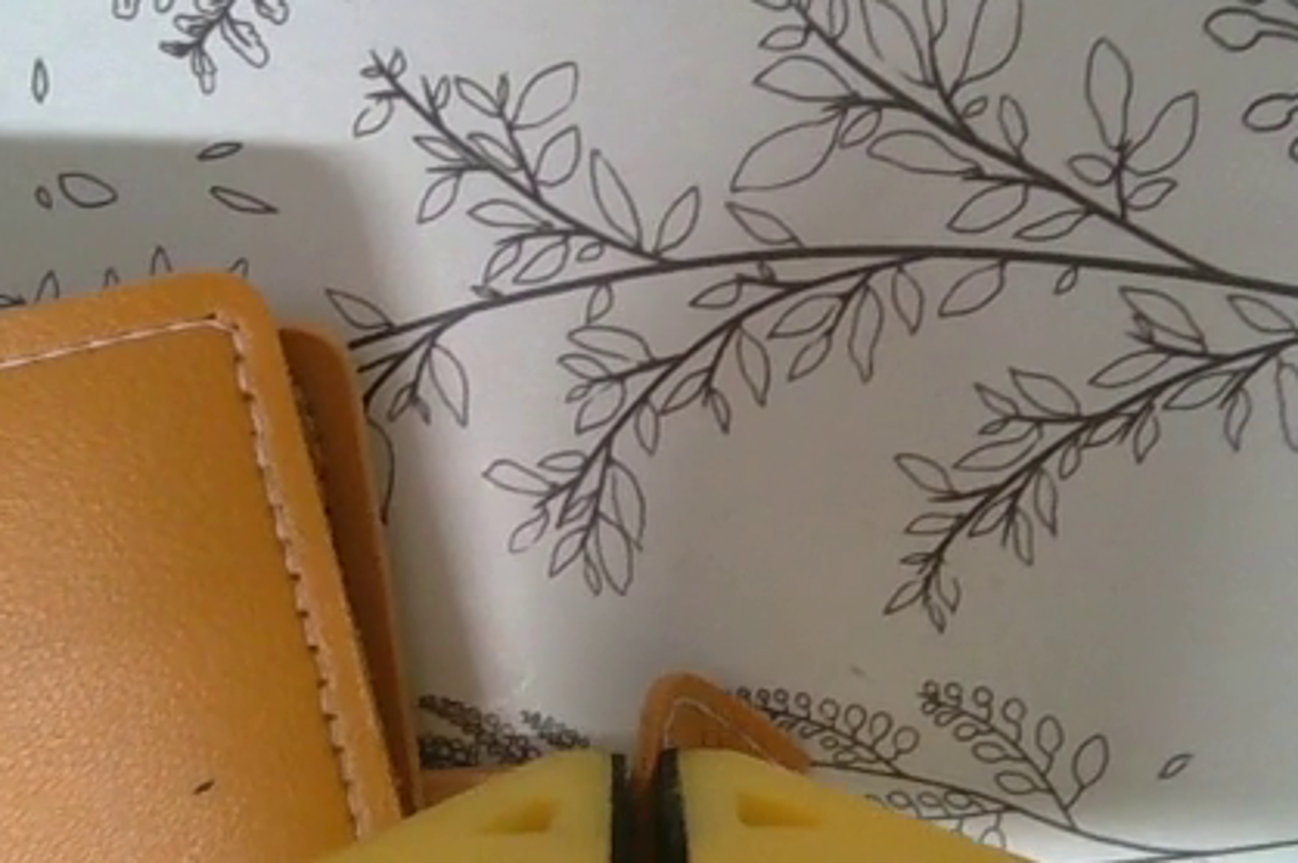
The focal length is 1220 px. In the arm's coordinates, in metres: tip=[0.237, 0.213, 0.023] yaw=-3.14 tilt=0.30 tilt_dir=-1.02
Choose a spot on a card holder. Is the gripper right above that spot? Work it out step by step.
Card holder: at (7, 619)
Spot straight below the gripper: (669, 727)
Offset right in the picture ≈ -0.049 m
Offset up in the picture ≈ 0.015 m
Picture right, in the arm's axes = (cos(yaw), sin(yaw)) = (cos(-3.14), sin(-3.14)) = (-1.000, -0.002)
Picture up, in the arm's axes = (-sin(yaw), cos(yaw)) = (0.002, -1.000)
Move = offset right * picture right + offset up * picture up = -0.049 * (-1.000, -0.002) + 0.015 * (0.002, -1.000) = (0.049, -0.015) m
Goal = tip + move = (0.237, 0.213) + (0.049, -0.015) = (0.286, 0.198) m
Distance to move = sqrt(0.049^2 + (-0.015)^2) = 0.051 m
Lined up (within 0.02 m)? 0.051 >= 0.02, so no
